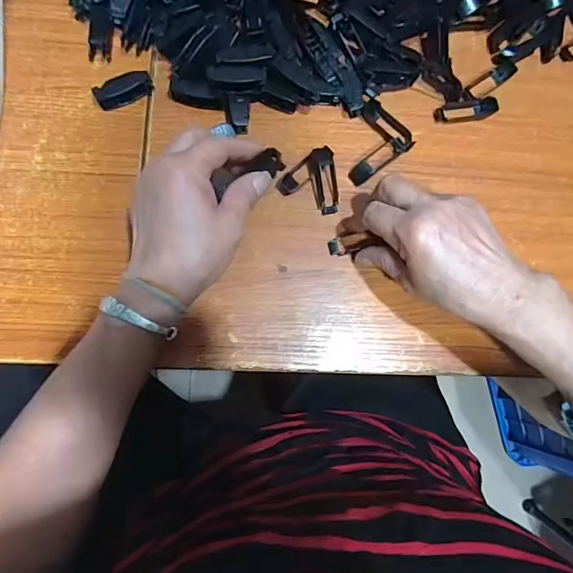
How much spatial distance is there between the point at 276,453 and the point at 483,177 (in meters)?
0.323

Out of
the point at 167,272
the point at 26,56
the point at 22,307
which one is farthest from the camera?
the point at 26,56

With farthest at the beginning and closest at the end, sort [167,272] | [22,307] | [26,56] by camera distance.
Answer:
[26,56], [22,307], [167,272]

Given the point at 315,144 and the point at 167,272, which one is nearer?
the point at 167,272

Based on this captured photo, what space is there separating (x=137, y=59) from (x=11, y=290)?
0.226m

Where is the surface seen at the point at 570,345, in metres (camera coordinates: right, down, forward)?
(0.188, 0.039, 0.277)

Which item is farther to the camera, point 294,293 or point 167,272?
point 294,293

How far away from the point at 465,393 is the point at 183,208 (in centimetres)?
85.7

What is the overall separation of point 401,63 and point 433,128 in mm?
65

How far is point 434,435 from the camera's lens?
0.433 meters

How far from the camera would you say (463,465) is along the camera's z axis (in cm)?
42.8

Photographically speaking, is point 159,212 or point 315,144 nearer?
point 159,212

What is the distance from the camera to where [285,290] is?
35.6 centimetres

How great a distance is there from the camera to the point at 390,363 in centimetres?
35.3

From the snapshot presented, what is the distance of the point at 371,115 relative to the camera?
37.9 centimetres

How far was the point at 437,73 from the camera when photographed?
15.19 inches

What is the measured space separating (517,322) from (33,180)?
390 millimetres

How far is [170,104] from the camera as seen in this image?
0.370 m

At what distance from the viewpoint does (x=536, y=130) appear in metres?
0.399

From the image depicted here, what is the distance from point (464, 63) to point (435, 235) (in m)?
0.219

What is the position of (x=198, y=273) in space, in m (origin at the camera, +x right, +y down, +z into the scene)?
(-0.057, -0.008, 0.272)

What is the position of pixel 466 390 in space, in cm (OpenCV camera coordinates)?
(39.9, 23.1, 92.5)

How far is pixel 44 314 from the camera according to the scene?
1.090ft
